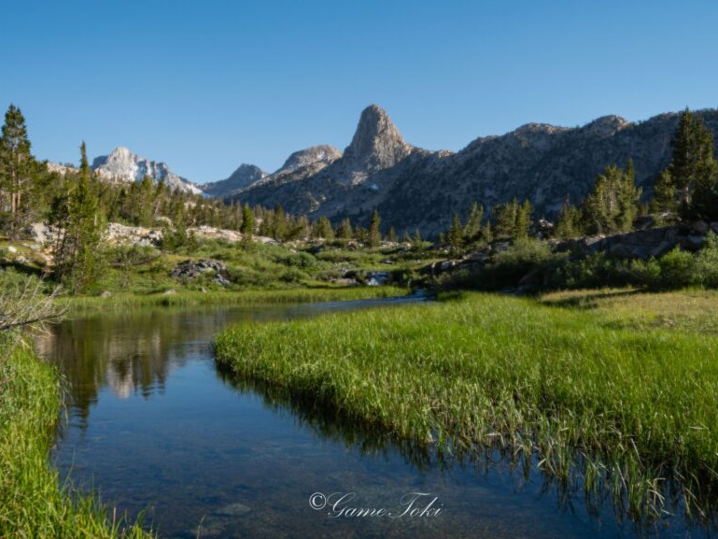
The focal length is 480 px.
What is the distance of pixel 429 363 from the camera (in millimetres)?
13932

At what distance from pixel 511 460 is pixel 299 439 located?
14.7 feet

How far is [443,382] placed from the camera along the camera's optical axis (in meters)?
11.8

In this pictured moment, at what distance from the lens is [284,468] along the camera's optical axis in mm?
9009

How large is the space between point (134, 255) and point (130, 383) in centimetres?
5439

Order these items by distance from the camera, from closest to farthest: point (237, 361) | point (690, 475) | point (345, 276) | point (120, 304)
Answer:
point (690, 475) < point (237, 361) < point (120, 304) < point (345, 276)

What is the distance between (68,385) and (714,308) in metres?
23.8

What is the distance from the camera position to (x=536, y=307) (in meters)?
24.0

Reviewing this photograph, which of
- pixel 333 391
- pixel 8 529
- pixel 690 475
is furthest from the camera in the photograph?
pixel 333 391

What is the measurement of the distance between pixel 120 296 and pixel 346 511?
160ft

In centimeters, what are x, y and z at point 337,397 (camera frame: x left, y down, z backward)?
(54, 326, -1221)

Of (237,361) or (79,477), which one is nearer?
(79,477)

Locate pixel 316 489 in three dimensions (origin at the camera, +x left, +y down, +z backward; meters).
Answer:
(0.70, 3.70, -8.05)

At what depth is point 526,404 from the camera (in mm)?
9876

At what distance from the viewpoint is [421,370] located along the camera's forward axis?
13.0 m

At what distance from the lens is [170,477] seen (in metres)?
8.83

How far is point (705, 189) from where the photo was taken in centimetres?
3914

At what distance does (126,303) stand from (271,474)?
137 feet

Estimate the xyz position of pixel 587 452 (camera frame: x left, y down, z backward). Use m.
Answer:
(-4.00, 3.20, -8.20)

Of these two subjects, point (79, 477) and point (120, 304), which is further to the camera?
point (120, 304)

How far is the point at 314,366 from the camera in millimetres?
14323

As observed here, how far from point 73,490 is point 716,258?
2965cm

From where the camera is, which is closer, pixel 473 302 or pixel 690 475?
pixel 690 475
